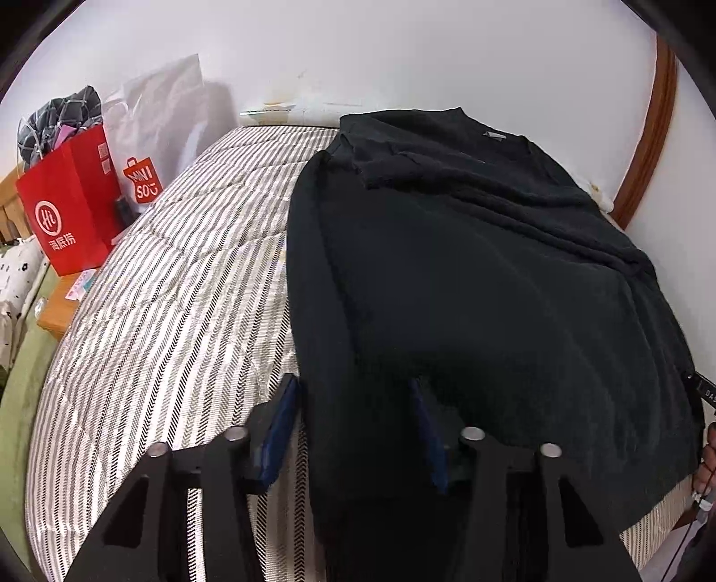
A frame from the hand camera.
Which is nearest the camera out of the striped quilt at <179, 313> and the white plastic bag at <152, 134>? Format: JSON Answer: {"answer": "striped quilt"}
Quick one: how much further out is point <426, 174> than point <442, 424> (metres)? A rough figure will do. Format: JSON Answer: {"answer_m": 0.14}
What's the range from the camera to point <488, 148> (metres)? A rough figure will do. Format: JSON Answer: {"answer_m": 0.38}
Quick one: point <181, 470> or point <306, 387>, which is farther out from the camera? Format: JSON Answer: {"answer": "point <306, 387>"}
Taking depth into account, what's the distance between the white plastic bag at <152, 134> and the striped quilt at <179, 313> (metres)? A rough figure will do. Format: JSON Answer: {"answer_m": 0.39}
Distance of point <260, 448> from camera < 0.038 m? Format: JSON Answer: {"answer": false}
Report the depth value at point <281, 120>. (Unit: metres) A rough figure will do. Format: JSON Answer: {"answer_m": 0.38}
